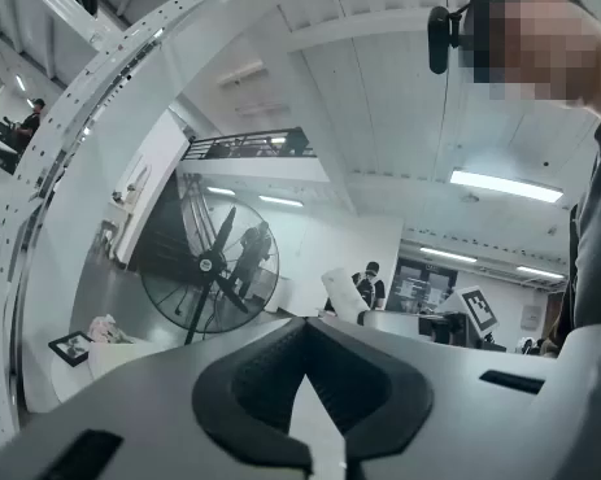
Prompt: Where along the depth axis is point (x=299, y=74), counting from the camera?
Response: 1.34 metres

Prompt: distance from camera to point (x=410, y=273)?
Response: 4.91 metres

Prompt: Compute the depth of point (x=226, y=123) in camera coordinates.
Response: 5.00 metres

